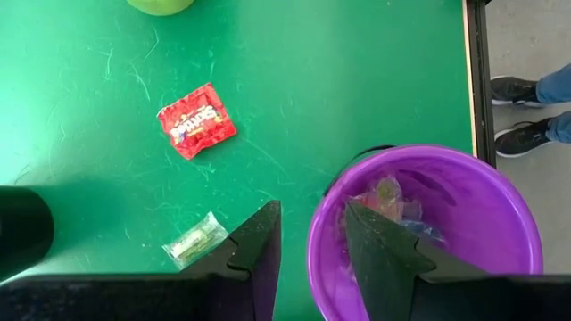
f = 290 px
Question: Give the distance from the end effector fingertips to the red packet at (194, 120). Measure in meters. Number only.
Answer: 0.28

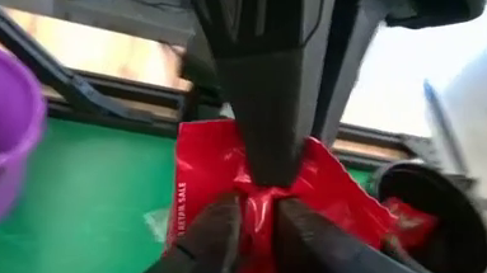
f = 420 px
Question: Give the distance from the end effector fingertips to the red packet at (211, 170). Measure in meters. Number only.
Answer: 0.02

